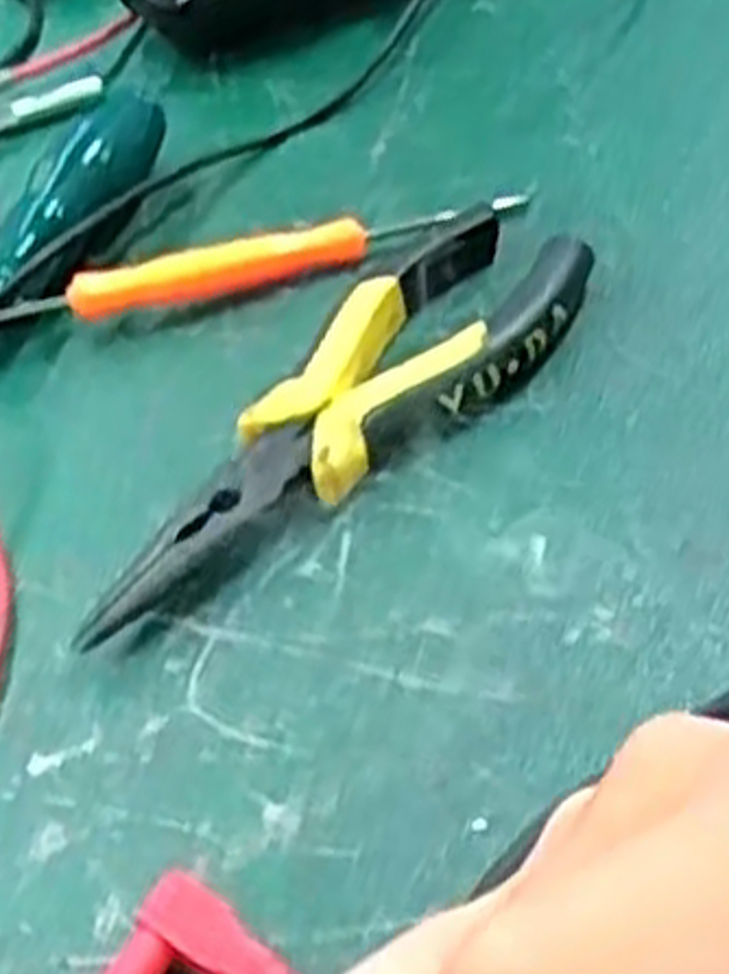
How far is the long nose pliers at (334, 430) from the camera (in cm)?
37.2
